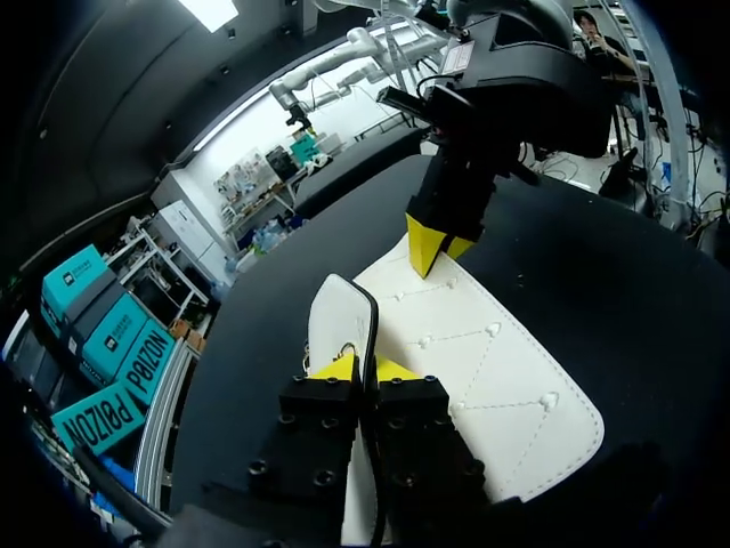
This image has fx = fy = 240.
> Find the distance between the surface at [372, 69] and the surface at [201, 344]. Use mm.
approximately 2167mm
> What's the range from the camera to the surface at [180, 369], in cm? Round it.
approximately 67cm
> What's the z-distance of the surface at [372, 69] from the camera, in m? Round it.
approximately 1.40m
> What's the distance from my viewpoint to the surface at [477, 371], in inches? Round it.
approximately 4in
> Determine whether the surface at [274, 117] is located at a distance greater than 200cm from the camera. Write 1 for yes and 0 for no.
1
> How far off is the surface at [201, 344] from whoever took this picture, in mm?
approximately 918mm
